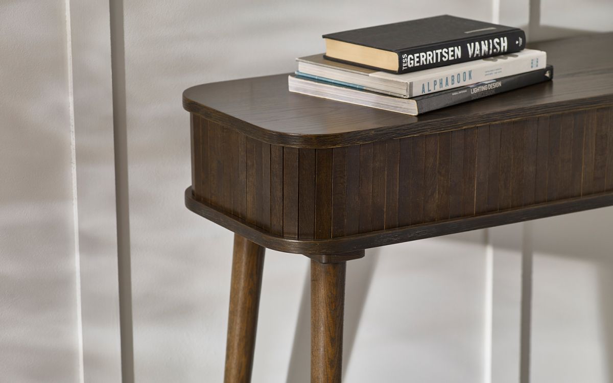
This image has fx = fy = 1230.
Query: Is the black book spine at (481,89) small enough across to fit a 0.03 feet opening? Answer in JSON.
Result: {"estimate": false}
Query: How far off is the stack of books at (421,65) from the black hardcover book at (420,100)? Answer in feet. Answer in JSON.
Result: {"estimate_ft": 0.2}
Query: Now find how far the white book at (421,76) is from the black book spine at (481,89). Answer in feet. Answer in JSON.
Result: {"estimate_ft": 0.3}
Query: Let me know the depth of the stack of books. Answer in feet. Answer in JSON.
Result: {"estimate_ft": 5.5}
